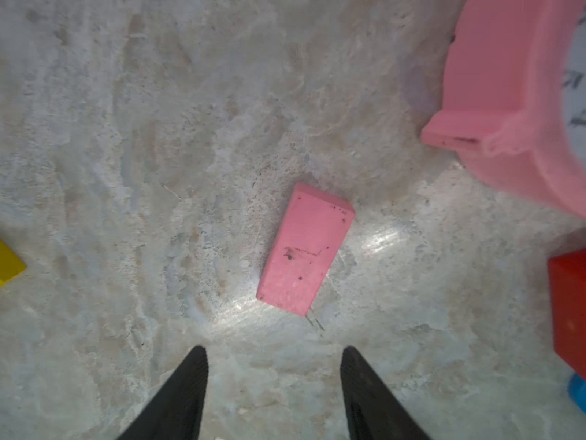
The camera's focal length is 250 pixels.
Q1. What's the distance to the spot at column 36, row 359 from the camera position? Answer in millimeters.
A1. Somewhere near 176 millimeters.

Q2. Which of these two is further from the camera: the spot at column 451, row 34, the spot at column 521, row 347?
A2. The spot at column 521, row 347, it's more distant.

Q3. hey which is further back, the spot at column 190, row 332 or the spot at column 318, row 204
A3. Looks like the spot at column 190, row 332.

